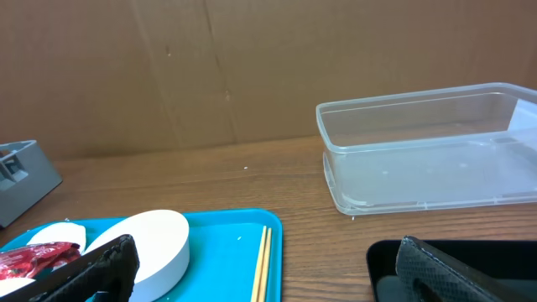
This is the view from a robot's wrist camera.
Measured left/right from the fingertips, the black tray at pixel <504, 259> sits 9 inches right.
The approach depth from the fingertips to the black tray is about 4 inches.
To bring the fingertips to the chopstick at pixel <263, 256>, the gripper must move 0 inches left, 7 inches down and 7 inches forward.
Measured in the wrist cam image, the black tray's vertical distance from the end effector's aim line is 5 inches down.
